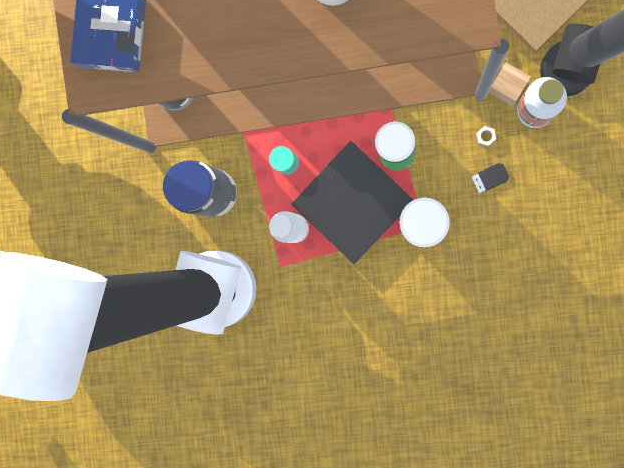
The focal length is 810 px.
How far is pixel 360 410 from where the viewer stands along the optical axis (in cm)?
120.0

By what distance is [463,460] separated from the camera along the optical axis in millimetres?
1180

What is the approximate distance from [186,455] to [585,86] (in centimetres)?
79.5

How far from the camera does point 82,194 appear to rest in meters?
1.260

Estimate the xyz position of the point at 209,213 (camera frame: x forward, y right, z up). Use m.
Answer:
(1.154, -0.144, 0.029)

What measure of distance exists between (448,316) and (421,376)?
0.097 metres

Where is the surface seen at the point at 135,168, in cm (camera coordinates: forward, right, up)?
(125.0, -26.7, 9.9)

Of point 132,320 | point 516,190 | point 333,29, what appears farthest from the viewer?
point 516,190

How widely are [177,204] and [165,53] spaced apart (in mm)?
221

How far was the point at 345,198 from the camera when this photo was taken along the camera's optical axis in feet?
3.864

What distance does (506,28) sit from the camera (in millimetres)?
1183

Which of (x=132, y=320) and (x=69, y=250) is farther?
(x=69, y=250)

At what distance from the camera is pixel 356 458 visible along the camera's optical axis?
3.935ft

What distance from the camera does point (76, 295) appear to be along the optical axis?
620mm

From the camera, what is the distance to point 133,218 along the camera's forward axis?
1.249 m

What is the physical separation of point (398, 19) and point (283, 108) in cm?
33.7

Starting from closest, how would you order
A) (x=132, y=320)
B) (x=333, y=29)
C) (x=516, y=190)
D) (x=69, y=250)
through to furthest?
(x=132, y=320) < (x=333, y=29) < (x=516, y=190) < (x=69, y=250)

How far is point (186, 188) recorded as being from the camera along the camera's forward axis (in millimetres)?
1088

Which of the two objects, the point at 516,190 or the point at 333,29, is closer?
the point at 333,29

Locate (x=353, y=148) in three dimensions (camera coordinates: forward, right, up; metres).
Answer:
(1.178, 0.060, 0.124)

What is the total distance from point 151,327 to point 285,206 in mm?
415

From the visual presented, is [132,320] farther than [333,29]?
No

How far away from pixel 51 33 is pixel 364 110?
1.631 feet
